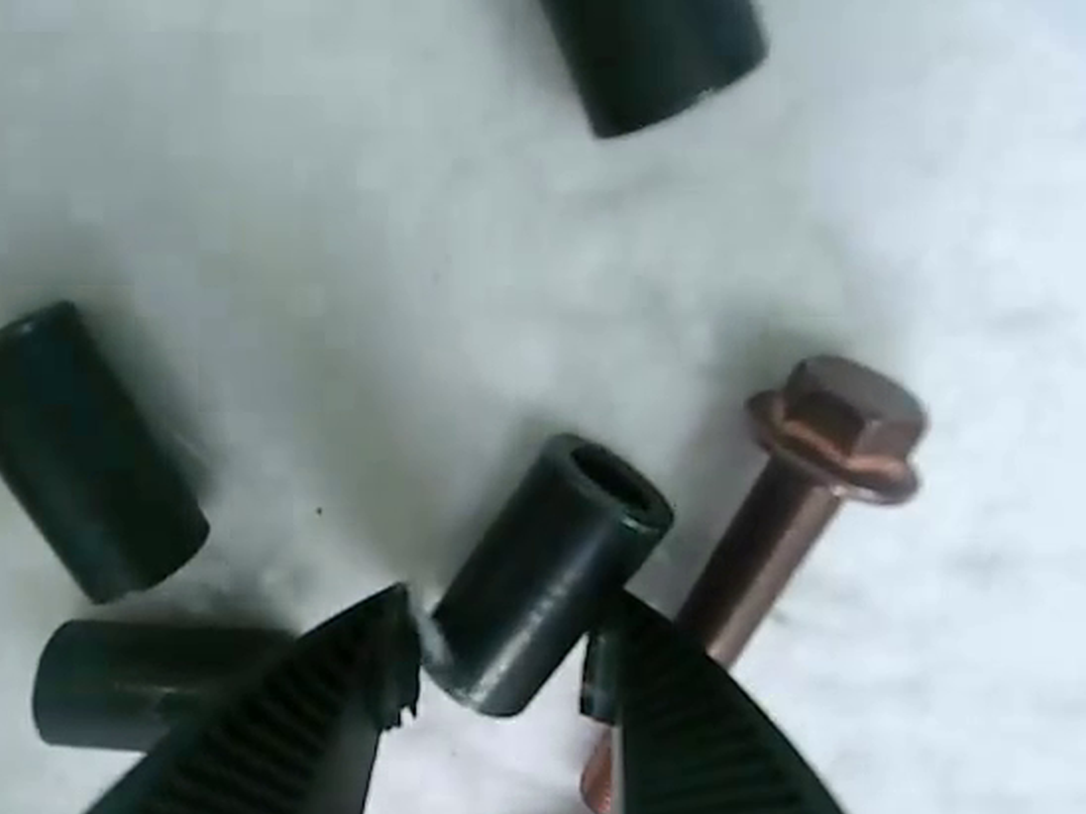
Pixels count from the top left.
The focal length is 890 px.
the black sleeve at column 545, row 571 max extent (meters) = 0.04
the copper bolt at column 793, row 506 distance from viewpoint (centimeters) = 12
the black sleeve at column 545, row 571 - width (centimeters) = 2
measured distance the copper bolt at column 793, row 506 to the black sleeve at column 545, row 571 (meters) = 0.03
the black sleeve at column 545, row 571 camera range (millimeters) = 120
